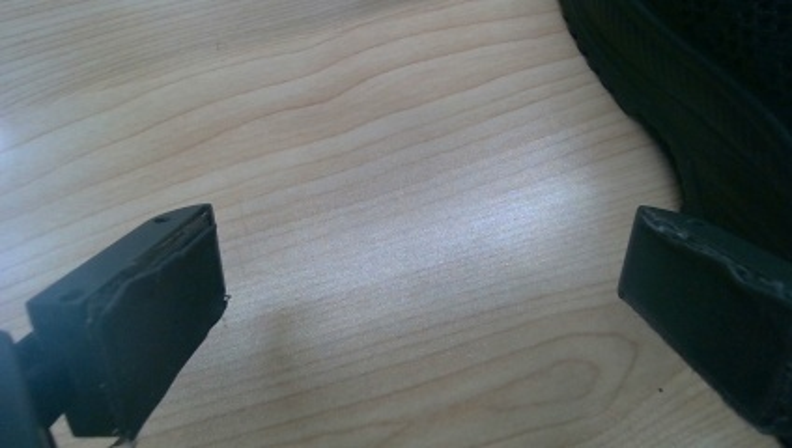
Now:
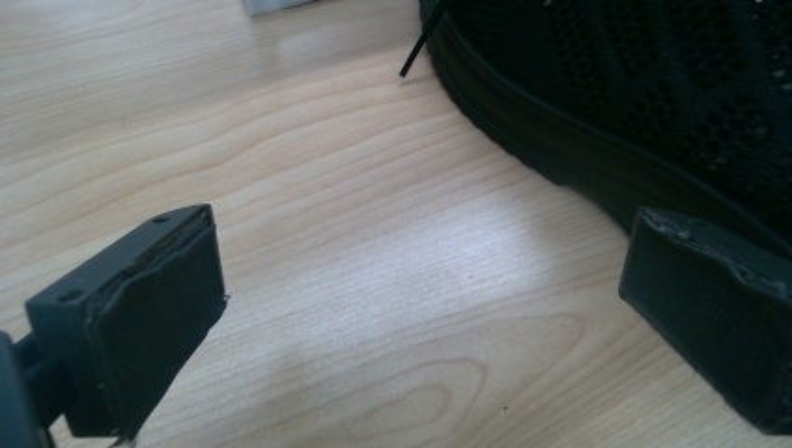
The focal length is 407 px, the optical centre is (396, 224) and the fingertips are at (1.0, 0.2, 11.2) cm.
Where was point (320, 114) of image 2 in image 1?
[435, 50]
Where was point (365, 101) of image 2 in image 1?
[484, 38]
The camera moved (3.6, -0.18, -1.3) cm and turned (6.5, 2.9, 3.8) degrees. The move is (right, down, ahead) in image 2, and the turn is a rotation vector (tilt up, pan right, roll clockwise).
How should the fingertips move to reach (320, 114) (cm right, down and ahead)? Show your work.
In image 1: (435, 50)
Lens distortion: small
Corrected for the turn = (435, 50) rotated by (-6.5, -2.9, -3.8) degrees = (404, 101)
Shift in x = 404 - 320 = 84 px
Pixels from centre = 404 - 396 = 8 px
Depth = (focal length * move right - pixels from centre * move ahead) / shift = (407 * 3.6 - 8 * (-1.3)) / 84 = (1465.2 - (-10.4)) / 84 = 1475.6 / 84 = 17.6 cm
Right of the camera = (x - centre x) * depth / focal length = (320 - 396) * 17.6 / 407 = -3.3 cm
Down from the camera = (y - centre y) * depth / focal length = (114 - 224) * 17.6 / 407 = -4.8 cm
Offset = (right, down, depth) - fingertips = (-3.3, -4.8, 17.6) - (1.0, 0.2, 11.2) = (-4.3, -5.0, 6.4) cm
Would the fingertips close on that exact spot? no
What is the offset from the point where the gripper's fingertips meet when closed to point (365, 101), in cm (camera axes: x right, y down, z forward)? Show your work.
In image 1: (484, 38)
Lens distortion: small
Corrected for the turn = (484, 38) rotated by (-6.5, -2.9, -3.8) degrees = (449, 88)
Shift in x = 449 - 365 = 84 px
Pixels from centre = 449 - 396 = 53 px
Depth = (focal length * move right - pixels from centre * move ahead) / shift = (407 * 3.6 - 53 * (-1.3)) / 84 = (1465.2 - (-68.9)) / 84 = 1534.1 / 84 = 18.3 cm
Right of the camera = (x - centre x) * depth / focal length = (365 - 396) * 18.3 / 407 = -1.4 cm
Down from the camera = (y - centre y) * depth / focal length = (101 - 224) * 18.3 / 407 = -5.5 cm
Offset = (right, down, depth) - fingertips = (-1.4, -5.5, 18.3) - (1.0, 0.2, 11.2) = (-2.4, -5.7, 7.1) cm
Would the fingertips close on that exact spot? no
